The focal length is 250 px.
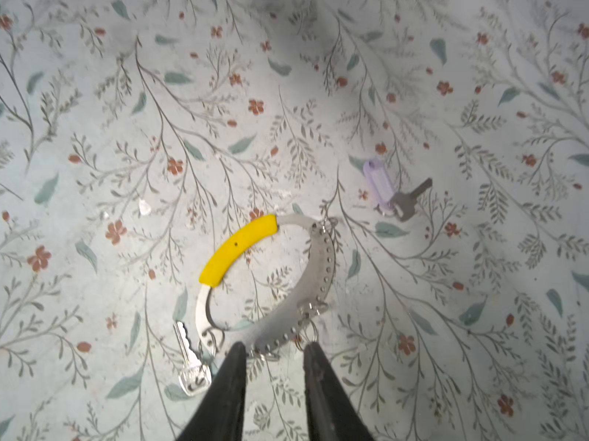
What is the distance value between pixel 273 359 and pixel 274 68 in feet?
0.85

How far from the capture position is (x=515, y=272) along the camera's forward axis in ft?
0.79

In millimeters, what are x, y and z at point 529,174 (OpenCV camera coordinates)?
(233, -43, 263)

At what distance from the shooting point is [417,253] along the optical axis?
0.23 meters

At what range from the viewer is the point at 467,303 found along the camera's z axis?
232 millimetres

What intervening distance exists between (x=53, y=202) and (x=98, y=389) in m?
0.15

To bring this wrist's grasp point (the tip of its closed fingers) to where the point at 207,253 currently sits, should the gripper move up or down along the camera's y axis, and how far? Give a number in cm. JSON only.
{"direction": "up", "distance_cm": 2.1}

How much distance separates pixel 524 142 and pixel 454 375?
22.6cm

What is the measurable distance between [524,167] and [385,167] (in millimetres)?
143

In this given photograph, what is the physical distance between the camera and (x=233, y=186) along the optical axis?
8.88 inches

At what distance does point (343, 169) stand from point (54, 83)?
0.29m

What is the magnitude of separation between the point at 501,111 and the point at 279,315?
301 mm

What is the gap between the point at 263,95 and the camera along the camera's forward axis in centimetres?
24.6

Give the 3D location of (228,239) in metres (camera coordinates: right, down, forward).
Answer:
(-0.060, 0.015, 0.216)

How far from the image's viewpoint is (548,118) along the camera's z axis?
0.915 feet

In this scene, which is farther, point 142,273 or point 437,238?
point 437,238

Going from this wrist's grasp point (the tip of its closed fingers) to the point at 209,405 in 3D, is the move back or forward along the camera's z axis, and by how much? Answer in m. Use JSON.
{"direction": "back", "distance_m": 0.032}

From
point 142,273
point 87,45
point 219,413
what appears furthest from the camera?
point 87,45

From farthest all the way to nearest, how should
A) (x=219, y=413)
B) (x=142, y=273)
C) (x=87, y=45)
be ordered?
(x=87, y=45) > (x=142, y=273) > (x=219, y=413)

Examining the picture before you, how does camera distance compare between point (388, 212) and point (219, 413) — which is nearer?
point (219, 413)

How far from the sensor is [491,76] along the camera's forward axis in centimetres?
28.1

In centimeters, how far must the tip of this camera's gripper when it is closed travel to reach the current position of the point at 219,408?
3.5

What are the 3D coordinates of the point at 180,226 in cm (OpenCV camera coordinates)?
(-10.2, 0.5, 21.3)

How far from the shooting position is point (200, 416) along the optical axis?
60 millimetres

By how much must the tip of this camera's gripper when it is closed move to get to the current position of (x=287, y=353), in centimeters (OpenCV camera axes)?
(0.1, 5.4, 11.1)

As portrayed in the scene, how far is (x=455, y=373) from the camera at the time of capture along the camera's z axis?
219 millimetres

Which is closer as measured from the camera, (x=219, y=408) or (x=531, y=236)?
(x=219, y=408)
